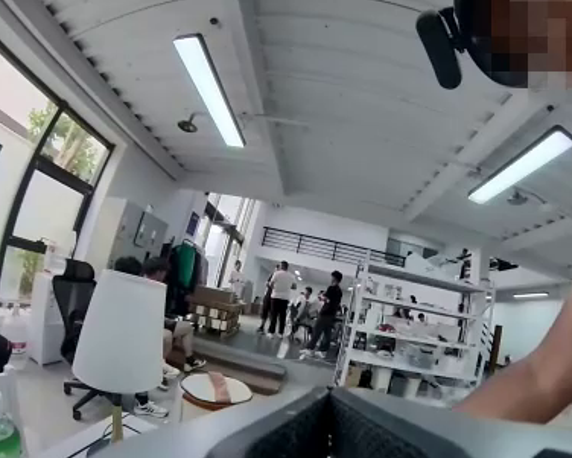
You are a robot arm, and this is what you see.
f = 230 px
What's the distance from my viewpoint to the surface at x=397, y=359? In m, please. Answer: 2.56 metres, roughly.
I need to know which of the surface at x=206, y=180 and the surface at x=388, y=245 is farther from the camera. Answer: The surface at x=388, y=245 is further.
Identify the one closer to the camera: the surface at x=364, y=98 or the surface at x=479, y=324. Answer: It looks like the surface at x=364, y=98 is nearer.
